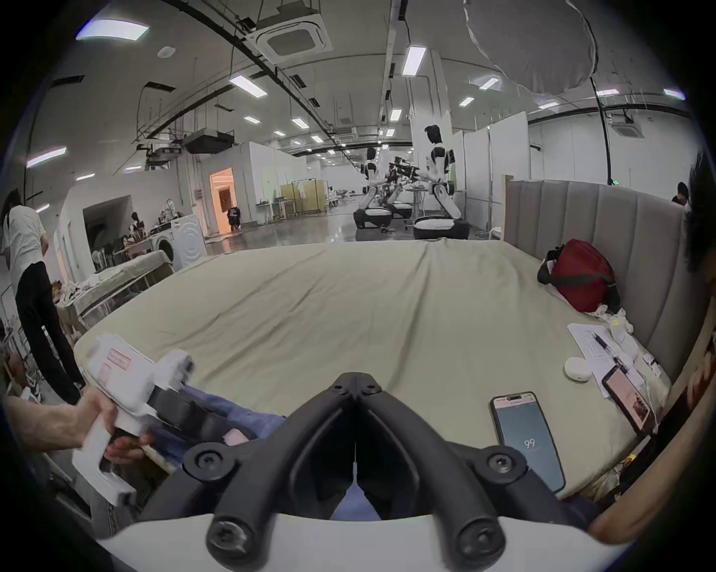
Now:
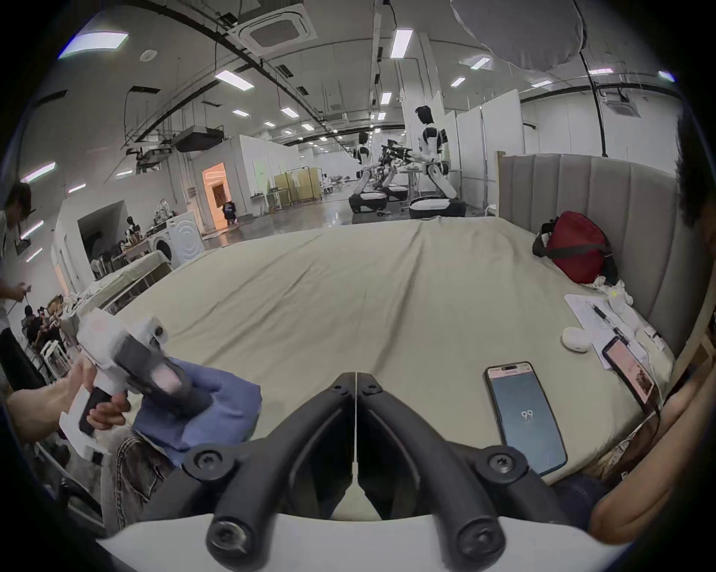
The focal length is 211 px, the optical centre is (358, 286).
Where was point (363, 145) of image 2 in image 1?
[370, 161]
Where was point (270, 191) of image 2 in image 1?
[276, 200]
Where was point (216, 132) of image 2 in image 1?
[227, 137]
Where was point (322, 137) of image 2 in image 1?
[330, 150]
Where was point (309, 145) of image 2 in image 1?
[317, 157]
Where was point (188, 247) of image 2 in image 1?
[191, 249]
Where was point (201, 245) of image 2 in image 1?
[203, 249]
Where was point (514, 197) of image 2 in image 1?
[519, 222]
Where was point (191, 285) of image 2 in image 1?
[193, 290]
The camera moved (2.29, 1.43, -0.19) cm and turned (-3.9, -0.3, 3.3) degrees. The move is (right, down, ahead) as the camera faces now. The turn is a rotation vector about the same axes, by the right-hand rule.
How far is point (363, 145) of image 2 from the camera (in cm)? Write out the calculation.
Match in image 1: (370, 161)
Lens distortion: too large to triangulate
Depth ≈ 322.3 cm
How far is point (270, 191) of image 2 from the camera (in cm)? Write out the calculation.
Match in image 1: (276, 200)
Lens distortion: too large to triangulate
Depth ≈ 684.3 cm
